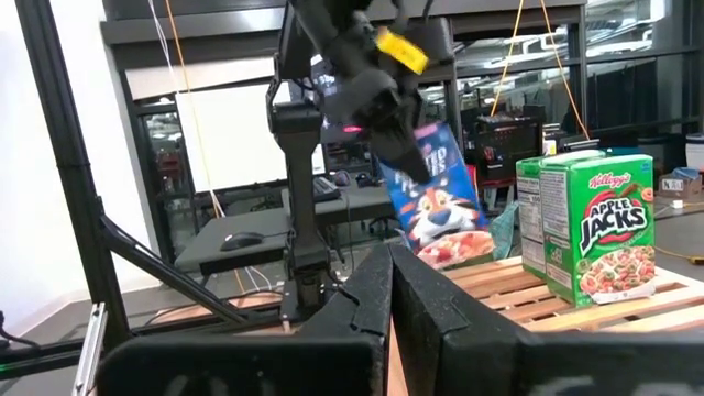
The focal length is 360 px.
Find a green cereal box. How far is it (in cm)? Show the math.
Location: (595, 190)
Opposite edges: (595, 159), (605, 302)
Size in the image = sqrt((605 - 595)^2 + (302 - 159)^2) = 143 px
Physical size: about 12.5 cm
Depth = focal length * physical size / size in the image = 360 * 12.5 / 143 = 31.5 cm
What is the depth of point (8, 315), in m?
2.412
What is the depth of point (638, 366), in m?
0.035
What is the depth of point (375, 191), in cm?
132.4
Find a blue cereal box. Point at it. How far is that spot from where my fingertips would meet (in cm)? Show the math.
Where the fingertips would meet: pixel (394, 258), depth: about 10.9 cm
Blue cereal box: pixel (438, 209), depth: about 32.5 cm
Ahead = object depth - fingertip depth = 32.5 - 10.9 = 21.6 cm
Right of the fingertips: about 6.1 cm
Down from the fingertips: about -0.8 cm
Straight-line distance = sqrt(ahead^2 + right^2 + down^2) = sqrt(21.6^2 + 6.1^2 + (-0.8)^2) = 22.5 cm
